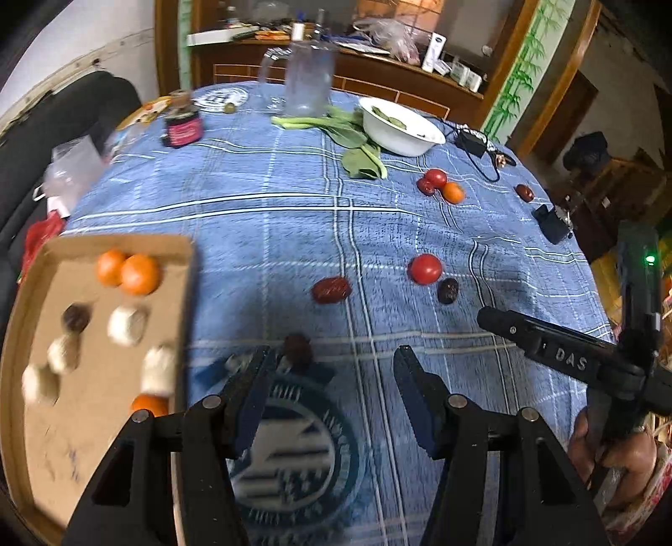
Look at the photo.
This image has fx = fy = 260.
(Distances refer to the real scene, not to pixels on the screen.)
### Can you estimate how far pixel <437, 477> is from pixel <525, 400>?
5.1 inches or so.

### Under 10 inches from the camera, pixel <353, 100>? Write 1 for yes and 0 for no.
0

### Determine the distance from pixel <481, 402> to pixel <222, 279>.
Looks like 10.1 inches.

